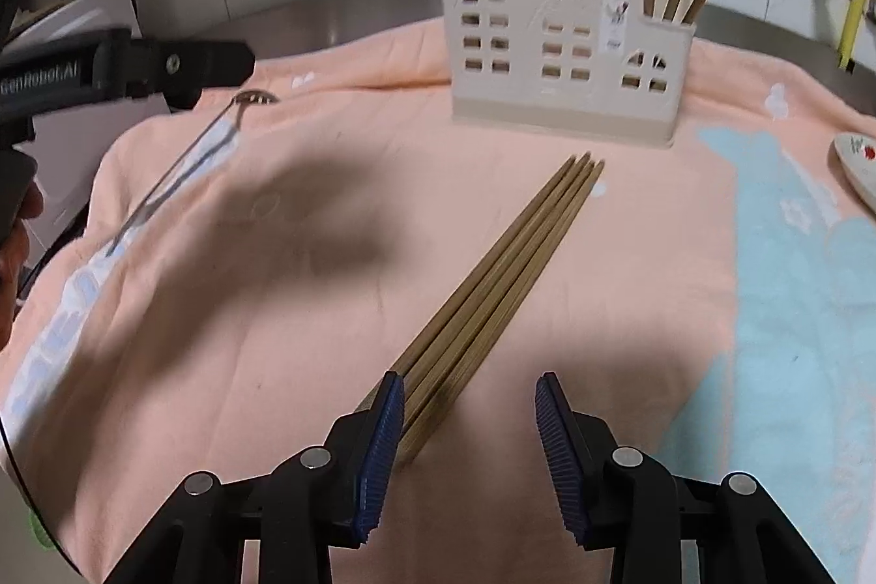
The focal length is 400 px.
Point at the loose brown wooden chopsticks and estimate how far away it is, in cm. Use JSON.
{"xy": [501, 283], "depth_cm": 19.9}
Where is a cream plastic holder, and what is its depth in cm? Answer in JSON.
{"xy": [566, 55], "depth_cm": 25.3}
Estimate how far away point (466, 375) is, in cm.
16.8
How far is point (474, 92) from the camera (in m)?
0.301
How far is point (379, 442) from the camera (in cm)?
8.7
